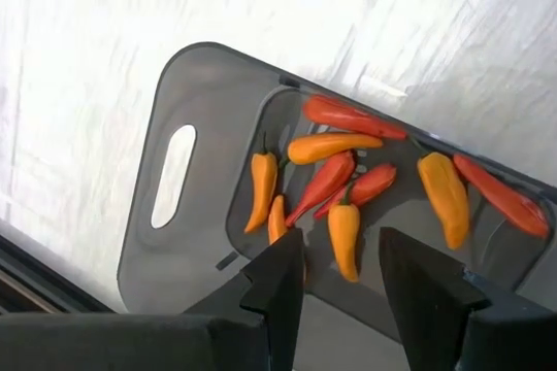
fingertips to the dark grey tray near (182, 113), forward component along the gripper's pointing direction only, in centimeters? Answer in a sentence.
=> Moving straight along its axis, the tool tip reaches the level of the dark grey tray near (182, 113) after 12.7 cm.
In which direction and by how much should the end effector translate sideways to align with the dark grey tray near (182, 113), in centimeters? Answer in a sentence.
=> The left-right offset of the dark grey tray near (182, 113) with respect to the end effector is 9.4 cm left.
in my own camera frame should I move up or down so I'm pointing straight at the dark grey tray near (182, 113)
Answer in a sentence.
=> Going by the hand-eye camera, the hand must shift toward the dark grey tray near (182, 113) up.
